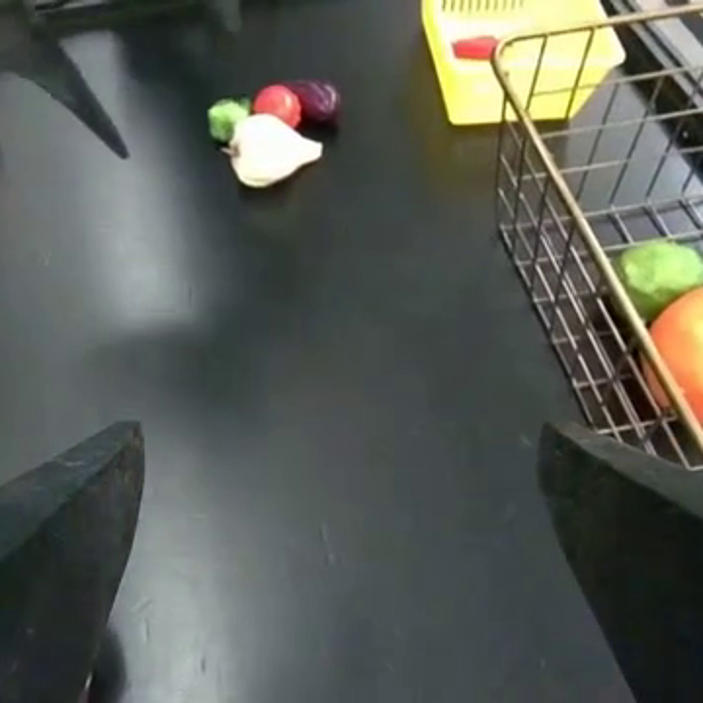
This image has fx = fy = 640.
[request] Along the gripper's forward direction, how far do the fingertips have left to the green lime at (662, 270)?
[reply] Around 0.234 m forward.
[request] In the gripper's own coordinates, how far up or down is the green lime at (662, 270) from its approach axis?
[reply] Move 0.023 m down.
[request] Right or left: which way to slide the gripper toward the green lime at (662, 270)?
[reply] Right for the green lime at (662, 270).
